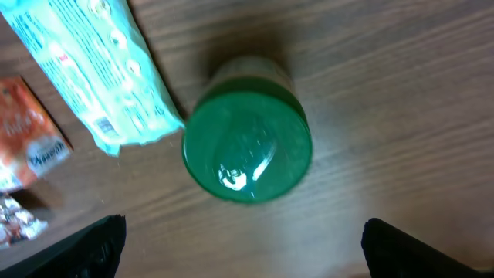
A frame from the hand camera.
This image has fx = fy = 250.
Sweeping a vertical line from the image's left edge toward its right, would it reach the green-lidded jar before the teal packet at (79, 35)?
no

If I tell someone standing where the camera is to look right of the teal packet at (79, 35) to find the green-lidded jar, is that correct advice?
yes

